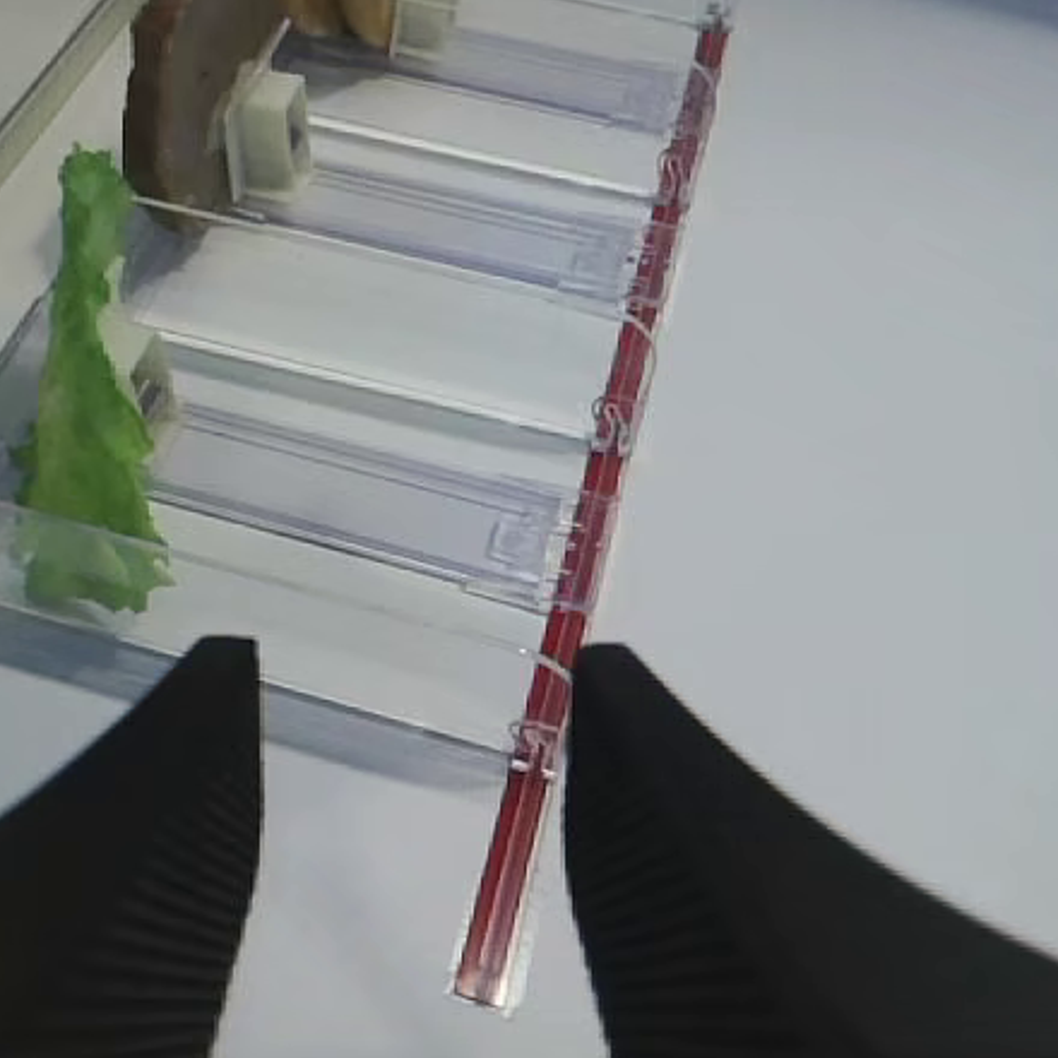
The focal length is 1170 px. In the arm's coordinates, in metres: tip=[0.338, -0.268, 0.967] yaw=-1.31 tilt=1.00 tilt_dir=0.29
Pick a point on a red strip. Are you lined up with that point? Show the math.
Red strip: pixel (484, 970)
Going straight down, the gripper lands at: (446, 1020)
Gap right in the picture ~ 0.009 m
Gap up in the picture ~ 0.011 m
Picture right, in the arm's axes = (cos(yaw), sin(yaw)) = (cos(-1.31), sin(-1.31)) = (0.258, -0.966)
Picture up, in the arm's axes = (-sin(yaw), cos(yaw)) = (0.966, 0.258)
Move = gap right * picture right + gap up * picture up = 0.009 * (0.258, -0.966) + 0.011 * (0.966, 0.258) = (0.013, -0.006) m
New position = tip + move = (0.338, -0.268) + (0.013, -0.006) = (0.351, -0.274) m
Length of the move = sqrt(0.013**2 + (-0.006)**2) = 0.014 m
Lined up (within 0.02 m)? 0.014 < 0.02, so yes
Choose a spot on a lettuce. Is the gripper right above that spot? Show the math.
Lettuce: pixel (82, 453)
Going straight down, the gripper lands at: (446, 1020)
Gap right in the picture ~ -0.082 m
Gap up in the picture ~ 0.110 m
Picture right, in the arm's axes = (cos(yaw), sin(yaw)) = (cos(-1.31), sin(-1.31)) = (0.258, -0.966)
Picture up, in the arm's axes = (-sin(yaw), cos(yaw)) = (0.966, 0.258)
Move = gap right * picture right + gap up * picture up = -0.082 * (0.258, -0.966) + 0.110 * (0.966, 0.258) = (0.085, 0.108) m
New position = tip + move = (0.338, -0.268) + (0.085, 0.108) = (0.423, -0.160) m
Length of the move = sqrt(0.085**2 + 0.108**2) = 0.137 m
Lined up (within 0.02 m)? 0.137 >= 0.02, so no
